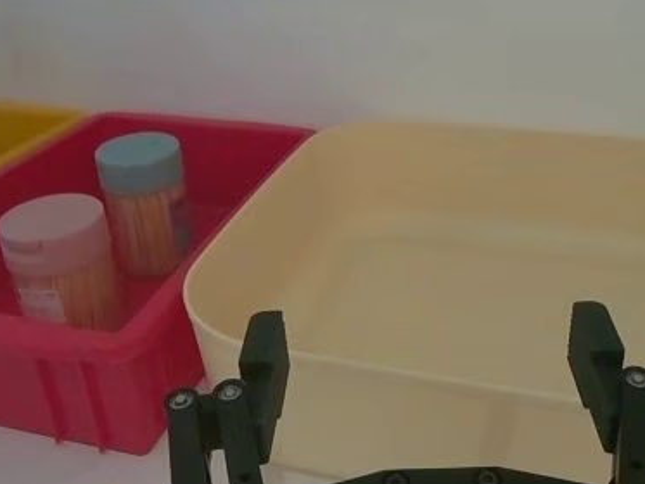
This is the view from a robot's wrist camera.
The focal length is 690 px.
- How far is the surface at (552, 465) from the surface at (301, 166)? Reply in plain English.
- Approximately 9.6 inches.
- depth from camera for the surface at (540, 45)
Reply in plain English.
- Estimated at 16.4 inches.
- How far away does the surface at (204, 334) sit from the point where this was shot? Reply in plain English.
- Close to 11.2 inches.
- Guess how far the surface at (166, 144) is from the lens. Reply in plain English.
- Its depth is about 16.9 inches.
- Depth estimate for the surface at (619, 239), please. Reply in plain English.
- Its depth is about 17.6 inches.
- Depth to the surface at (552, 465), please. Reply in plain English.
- I'd say 9.8 inches.
